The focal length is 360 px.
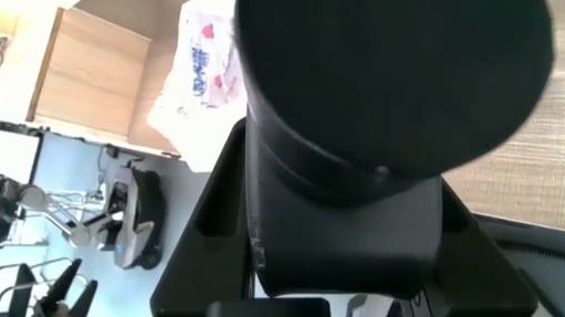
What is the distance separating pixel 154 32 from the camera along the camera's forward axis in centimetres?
110.5

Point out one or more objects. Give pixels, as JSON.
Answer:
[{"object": "round cap", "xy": [395, 59]}]

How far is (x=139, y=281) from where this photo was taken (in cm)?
233.8

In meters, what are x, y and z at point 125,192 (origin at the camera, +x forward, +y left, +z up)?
(2.333, 1.002, -0.216)

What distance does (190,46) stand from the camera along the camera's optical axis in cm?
75.3

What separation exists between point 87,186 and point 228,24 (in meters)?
2.780

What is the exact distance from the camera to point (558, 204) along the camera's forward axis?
33.3cm

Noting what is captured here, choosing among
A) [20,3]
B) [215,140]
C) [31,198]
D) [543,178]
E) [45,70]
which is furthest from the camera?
[31,198]

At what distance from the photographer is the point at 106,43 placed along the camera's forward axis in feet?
3.442

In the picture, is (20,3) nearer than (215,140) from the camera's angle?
No

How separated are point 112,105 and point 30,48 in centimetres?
33.4

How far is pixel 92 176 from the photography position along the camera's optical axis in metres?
3.024

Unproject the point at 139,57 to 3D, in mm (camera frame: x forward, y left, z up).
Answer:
(1111, 441, 314)

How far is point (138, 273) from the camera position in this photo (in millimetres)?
2362

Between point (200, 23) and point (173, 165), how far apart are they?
67.85 inches

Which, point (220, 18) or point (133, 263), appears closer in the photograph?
point (220, 18)

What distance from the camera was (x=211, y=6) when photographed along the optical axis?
2.301 ft

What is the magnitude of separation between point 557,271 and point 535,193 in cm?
73.4
